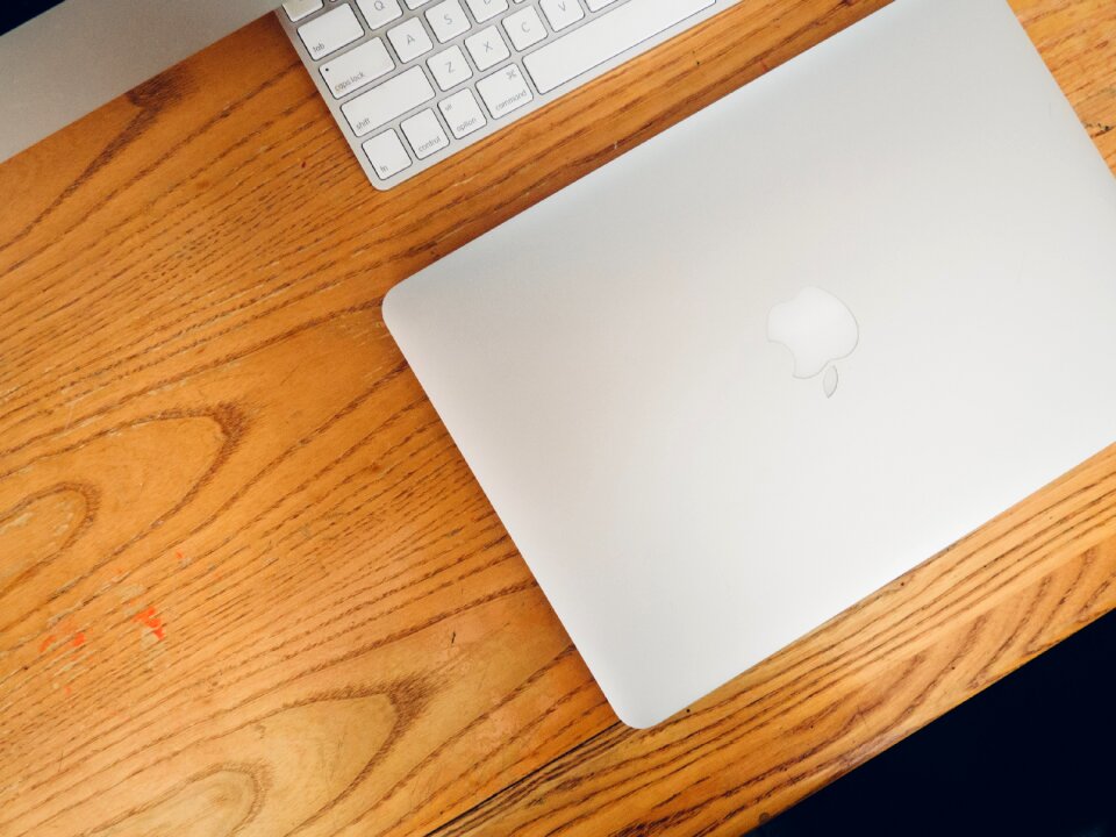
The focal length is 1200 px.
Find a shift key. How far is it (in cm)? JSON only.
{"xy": [387, 101], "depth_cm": 56.0}
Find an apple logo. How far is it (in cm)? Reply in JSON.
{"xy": [815, 334], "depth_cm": 53.7}
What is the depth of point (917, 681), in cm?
60.7
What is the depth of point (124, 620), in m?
0.58
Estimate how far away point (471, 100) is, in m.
0.56
